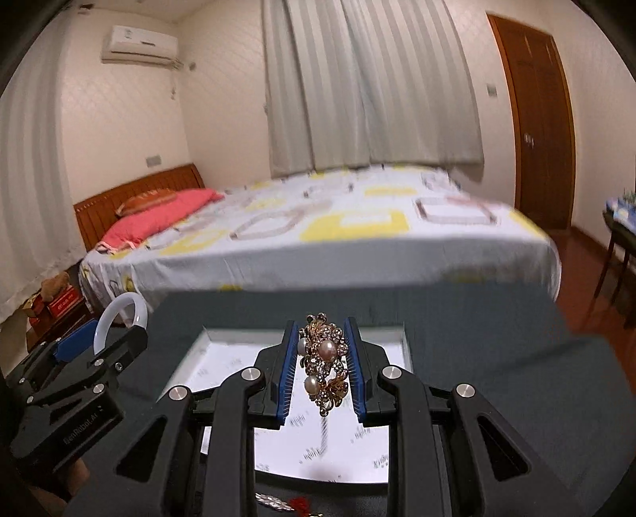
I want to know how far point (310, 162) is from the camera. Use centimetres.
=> The camera is 177.2 centimetres from point (310, 162).
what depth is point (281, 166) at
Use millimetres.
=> Roughly 1819 millimetres from the viewpoint.
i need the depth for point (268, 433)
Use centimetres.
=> Approximately 22.9 centimetres.
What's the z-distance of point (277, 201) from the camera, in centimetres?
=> It's 109.5 centimetres away.
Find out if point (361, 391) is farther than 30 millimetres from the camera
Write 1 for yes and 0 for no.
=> 1
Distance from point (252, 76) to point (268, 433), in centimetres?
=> My estimate is 227.8 centimetres.
